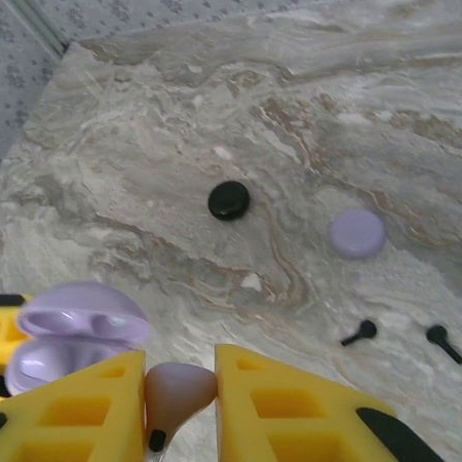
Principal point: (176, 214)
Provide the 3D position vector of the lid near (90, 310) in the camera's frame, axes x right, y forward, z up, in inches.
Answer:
(-1.1, 5.4, -1.3)
